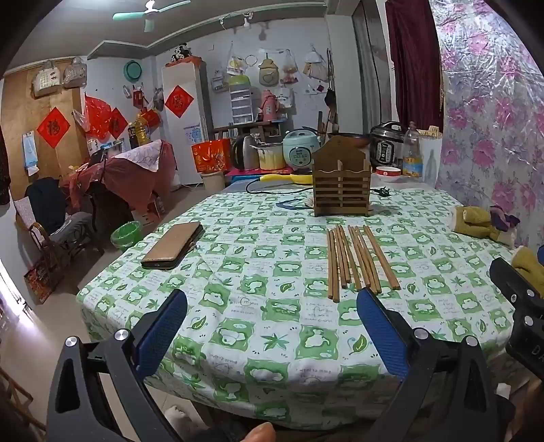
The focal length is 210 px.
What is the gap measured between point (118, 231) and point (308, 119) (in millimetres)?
2382

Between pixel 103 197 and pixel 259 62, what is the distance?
239.4 centimetres

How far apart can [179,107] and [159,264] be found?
8.475 ft

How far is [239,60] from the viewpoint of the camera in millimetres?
1981

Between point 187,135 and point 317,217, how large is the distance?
8.155 feet

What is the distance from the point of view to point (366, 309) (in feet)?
0.319

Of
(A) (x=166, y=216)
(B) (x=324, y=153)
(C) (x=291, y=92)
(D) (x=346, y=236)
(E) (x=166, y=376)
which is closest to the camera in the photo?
(E) (x=166, y=376)

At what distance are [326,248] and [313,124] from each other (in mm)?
2445

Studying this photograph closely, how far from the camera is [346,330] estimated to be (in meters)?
0.206

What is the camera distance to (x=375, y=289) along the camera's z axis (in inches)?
10.12

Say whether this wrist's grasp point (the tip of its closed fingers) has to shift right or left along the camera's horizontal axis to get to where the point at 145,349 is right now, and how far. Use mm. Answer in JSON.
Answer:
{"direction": "left", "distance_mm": 49}

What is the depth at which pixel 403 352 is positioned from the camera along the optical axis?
5.8cm

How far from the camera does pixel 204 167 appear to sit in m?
2.129

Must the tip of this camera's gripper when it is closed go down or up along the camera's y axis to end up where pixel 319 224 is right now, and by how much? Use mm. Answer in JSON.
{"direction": "up", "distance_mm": 50}

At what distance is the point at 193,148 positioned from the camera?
208.2 centimetres

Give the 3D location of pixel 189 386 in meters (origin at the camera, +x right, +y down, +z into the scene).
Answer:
(-0.103, 0.190, 0.189)

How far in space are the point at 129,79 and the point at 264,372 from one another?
134.95 inches

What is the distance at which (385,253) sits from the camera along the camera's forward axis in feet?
1.111

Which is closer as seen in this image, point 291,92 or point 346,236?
point 346,236

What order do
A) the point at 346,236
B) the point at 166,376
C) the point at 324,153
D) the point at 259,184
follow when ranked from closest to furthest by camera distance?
the point at 166,376
the point at 346,236
the point at 324,153
the point at 259,184

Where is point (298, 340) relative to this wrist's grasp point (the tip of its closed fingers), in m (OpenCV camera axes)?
(0.028, 0.082, 0.071)

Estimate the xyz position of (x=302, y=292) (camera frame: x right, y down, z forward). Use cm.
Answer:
(4.0, 8.3, 27.4)

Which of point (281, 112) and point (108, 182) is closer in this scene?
point (108, 182)

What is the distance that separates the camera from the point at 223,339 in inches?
8.18

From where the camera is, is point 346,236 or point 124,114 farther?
point 124,114

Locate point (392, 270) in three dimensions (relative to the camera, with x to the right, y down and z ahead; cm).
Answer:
(18.7, 6.2, 28.8)

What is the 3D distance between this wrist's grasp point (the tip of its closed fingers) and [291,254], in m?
0.242
